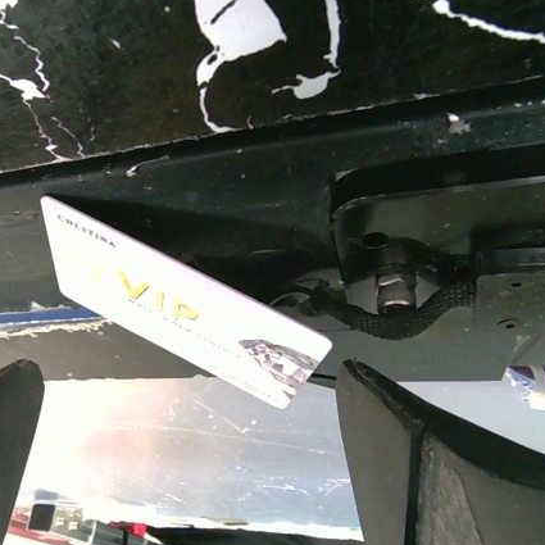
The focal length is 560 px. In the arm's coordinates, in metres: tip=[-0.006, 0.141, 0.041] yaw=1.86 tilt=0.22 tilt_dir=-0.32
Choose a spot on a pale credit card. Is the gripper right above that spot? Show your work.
Pale credit card: at (185, 312)
Where the gripper would land: (195, 313)
Gap right in the picture ~ -0.003 m
Gap up in the picture ~ -0.002 m
Picture right, in the arm's axes = (cos(yaw), sin(yaw)) = (cos(1.86), sin(1.86)) = (-0.285, 0.958)
Picture up, in the arm's axes = (-sin(yaw), cos(yaw)) = (-0.958, -0.285)
Move = gap right * picture right + gap up * picture up = -0.003 * (-0.285, 0.958) + (-0.002) * (-0.958, -0.285) = (0.003, -0.002) m
New position = tip + move = (-0.006, 0.141) + (0.003, -0.002) = (-0.003, 0.139) m
Distance to move = sqrt(0.003**2 + (-0.002)**2) = 0.004 m
Lined up (within 0.02 m)? 0.004 < 0.02, so yes
